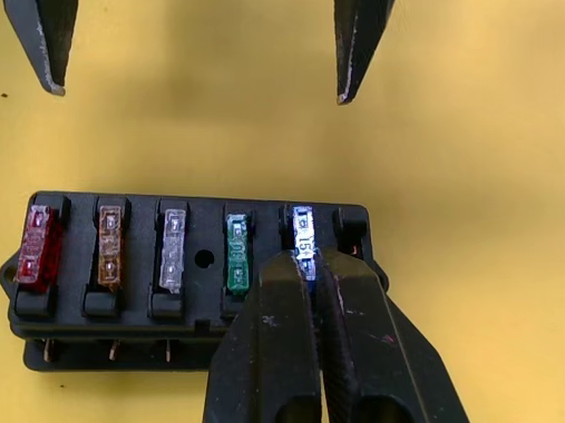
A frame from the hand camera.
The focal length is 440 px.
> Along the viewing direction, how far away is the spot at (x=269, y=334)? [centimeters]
Approximately 6.5 centimeters.
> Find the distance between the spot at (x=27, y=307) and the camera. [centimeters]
Roughly 9.1 centimeters.
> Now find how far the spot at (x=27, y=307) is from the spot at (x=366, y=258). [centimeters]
approx 8.1 centimeters
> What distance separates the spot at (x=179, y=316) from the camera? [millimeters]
That's 101 millimeters.
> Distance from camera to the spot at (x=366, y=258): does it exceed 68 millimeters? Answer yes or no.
yes
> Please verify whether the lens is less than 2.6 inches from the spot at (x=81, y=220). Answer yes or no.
no
